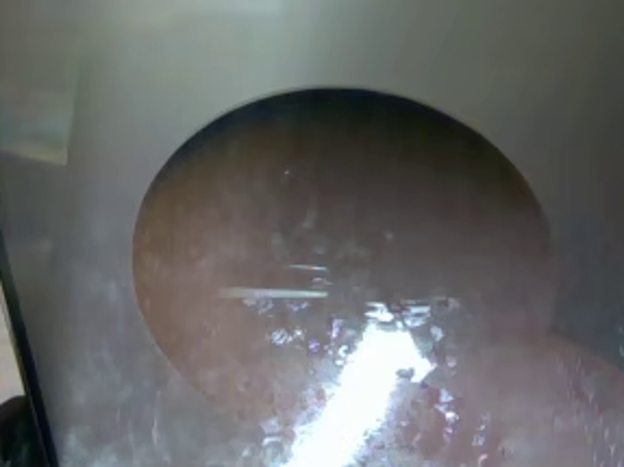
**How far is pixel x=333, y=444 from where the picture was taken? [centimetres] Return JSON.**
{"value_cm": 9.2}

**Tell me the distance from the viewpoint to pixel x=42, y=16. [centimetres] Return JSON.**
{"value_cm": 7.0}

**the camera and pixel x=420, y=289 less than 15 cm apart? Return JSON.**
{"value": true}

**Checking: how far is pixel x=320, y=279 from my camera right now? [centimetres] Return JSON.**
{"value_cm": 8.1}

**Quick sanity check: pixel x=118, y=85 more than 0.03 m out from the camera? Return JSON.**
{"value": true}

